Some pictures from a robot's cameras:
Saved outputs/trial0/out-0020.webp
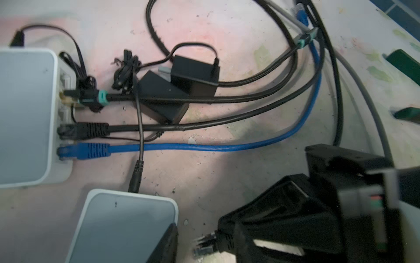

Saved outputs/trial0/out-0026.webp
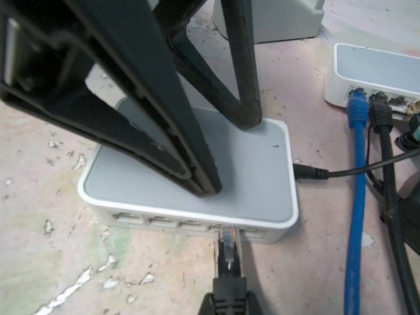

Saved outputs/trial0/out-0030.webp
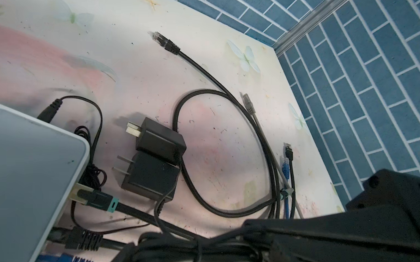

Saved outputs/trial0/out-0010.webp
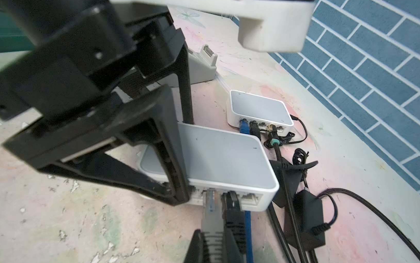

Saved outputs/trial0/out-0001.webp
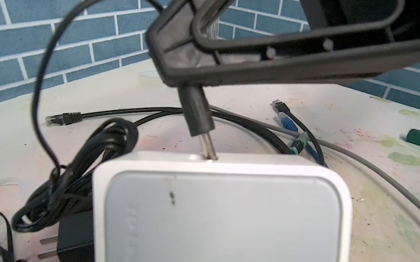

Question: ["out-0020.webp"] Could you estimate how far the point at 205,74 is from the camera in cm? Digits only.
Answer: 14.9

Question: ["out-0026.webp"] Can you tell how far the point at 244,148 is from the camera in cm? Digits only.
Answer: 12.7

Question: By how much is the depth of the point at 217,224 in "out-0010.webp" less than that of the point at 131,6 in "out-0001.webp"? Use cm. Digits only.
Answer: 47.2

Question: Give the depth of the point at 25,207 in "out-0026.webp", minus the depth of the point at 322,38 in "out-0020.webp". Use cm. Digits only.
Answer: -11.2

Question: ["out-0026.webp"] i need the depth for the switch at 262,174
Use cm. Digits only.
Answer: 11.8

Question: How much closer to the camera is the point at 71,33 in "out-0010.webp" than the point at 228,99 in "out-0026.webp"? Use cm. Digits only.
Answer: 7.0

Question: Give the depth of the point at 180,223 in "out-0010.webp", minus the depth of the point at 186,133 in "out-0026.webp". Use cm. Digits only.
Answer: 9.1

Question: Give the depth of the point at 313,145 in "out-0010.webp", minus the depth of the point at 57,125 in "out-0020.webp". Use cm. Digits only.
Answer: 21.9

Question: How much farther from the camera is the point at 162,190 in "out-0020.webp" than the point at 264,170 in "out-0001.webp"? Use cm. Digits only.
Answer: 7.2

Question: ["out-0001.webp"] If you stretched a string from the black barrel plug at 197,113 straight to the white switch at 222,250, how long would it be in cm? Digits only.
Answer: 3.7

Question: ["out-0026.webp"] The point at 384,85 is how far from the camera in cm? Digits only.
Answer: 16.8

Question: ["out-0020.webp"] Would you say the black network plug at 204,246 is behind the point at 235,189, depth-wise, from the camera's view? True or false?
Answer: false

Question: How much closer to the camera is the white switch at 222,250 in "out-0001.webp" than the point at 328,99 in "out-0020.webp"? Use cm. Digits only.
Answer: 15.2

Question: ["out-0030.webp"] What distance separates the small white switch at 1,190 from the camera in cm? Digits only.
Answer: 10.9

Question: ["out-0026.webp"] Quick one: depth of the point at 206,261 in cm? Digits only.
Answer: 11.1

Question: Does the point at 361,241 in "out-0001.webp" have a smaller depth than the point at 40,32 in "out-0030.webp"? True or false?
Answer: false

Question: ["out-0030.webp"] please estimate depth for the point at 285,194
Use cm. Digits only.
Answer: 33.5

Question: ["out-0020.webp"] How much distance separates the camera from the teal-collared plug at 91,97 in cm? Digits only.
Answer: 12.6

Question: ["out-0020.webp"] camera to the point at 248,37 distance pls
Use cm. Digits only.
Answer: 23.0

